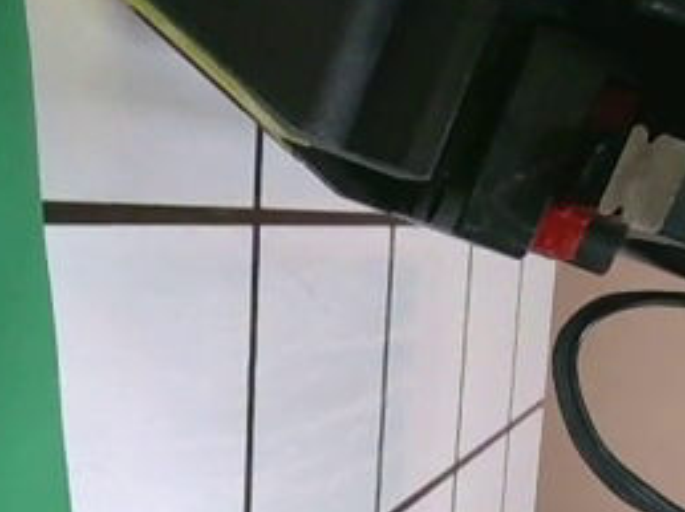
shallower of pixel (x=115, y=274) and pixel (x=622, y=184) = pixel (x=622, y=184)
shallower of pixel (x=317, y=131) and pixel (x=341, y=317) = pixel (x=317, y=131)
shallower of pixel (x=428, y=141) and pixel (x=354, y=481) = pixel (x=428, y=141)
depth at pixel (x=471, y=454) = 461 millimetres
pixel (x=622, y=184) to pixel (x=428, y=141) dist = 21 millimetres
